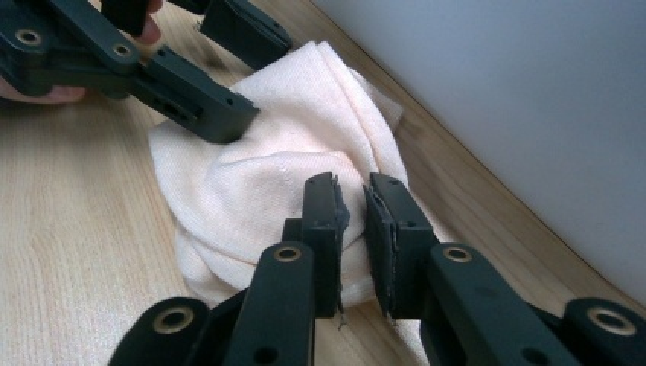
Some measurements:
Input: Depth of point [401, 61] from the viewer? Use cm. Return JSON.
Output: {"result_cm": 13.8}
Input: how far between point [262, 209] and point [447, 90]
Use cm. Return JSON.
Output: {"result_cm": 7.8}
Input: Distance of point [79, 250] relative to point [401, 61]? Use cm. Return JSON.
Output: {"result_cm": 15.0}
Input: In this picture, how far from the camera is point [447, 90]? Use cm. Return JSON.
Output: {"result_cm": 12.0}
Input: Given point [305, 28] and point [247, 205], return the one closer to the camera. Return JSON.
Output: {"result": "point [247, 205]"}
